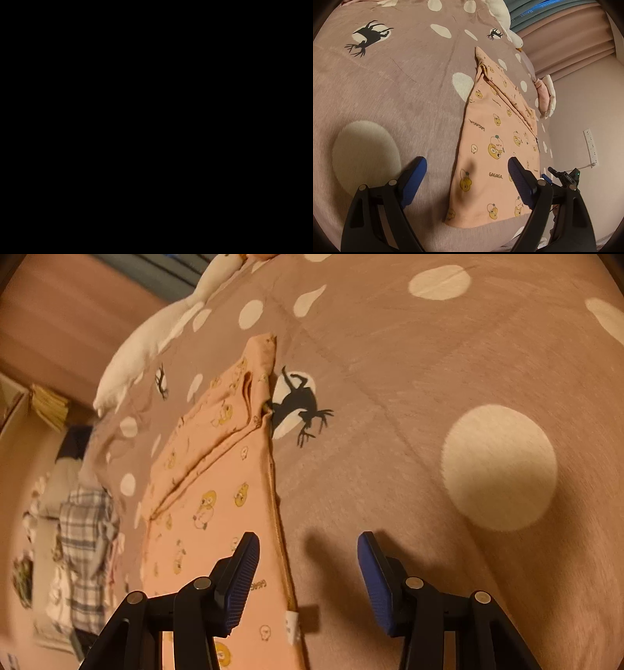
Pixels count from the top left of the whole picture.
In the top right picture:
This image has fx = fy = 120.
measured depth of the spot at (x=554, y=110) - 119.5 cm.
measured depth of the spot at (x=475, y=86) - 21.8 cm.
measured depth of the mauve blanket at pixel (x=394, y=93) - 10.7 cm.
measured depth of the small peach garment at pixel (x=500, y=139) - 21.9 cm.
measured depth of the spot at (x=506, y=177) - 19.4 cm.
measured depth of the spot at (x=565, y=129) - 100.7 cm.
